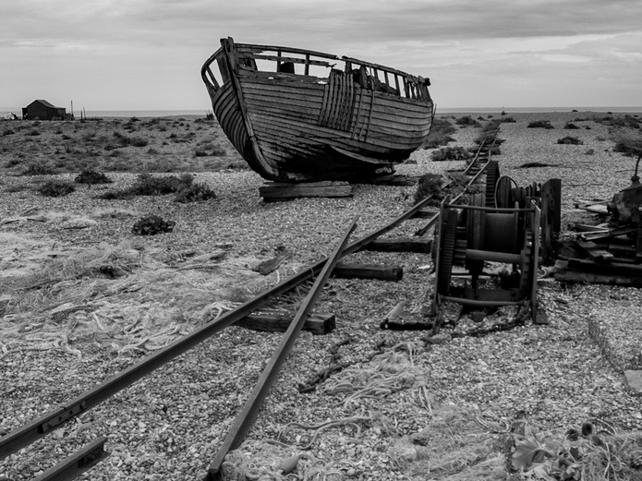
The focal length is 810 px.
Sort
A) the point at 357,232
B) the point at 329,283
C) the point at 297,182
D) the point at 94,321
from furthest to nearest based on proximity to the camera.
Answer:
the point at 297,182 > the point at 357,232 > the point at 329,283 > the point at 94,321

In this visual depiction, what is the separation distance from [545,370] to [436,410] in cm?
156

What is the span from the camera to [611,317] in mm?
9224

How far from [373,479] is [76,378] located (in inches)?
144

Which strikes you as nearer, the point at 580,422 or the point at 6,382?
the point at 580,422

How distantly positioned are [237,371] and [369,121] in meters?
15.6

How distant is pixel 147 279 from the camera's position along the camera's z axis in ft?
38.3

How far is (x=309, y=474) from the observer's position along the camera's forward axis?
221 inches

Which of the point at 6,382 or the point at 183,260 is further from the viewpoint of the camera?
the point at 183,260

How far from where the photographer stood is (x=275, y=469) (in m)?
5.65

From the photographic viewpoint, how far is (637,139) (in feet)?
138

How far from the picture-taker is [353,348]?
872 cm

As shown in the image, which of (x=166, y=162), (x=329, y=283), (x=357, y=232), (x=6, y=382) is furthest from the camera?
(x=166, y=162)

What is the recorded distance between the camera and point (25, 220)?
18.3 metres

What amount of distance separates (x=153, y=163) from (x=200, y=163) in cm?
194

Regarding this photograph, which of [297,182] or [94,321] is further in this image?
[297,182]

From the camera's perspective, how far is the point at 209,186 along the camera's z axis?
24.4 meters

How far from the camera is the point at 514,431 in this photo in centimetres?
584

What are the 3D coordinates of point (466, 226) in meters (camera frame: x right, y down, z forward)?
(1.83, -0.17, 10.09)

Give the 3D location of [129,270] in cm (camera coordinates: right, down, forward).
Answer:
(-291, 46, 1252)

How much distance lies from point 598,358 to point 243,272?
5797mm

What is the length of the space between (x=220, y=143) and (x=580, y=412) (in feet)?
137

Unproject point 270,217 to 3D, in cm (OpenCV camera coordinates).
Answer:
(-112, -50, 1813)
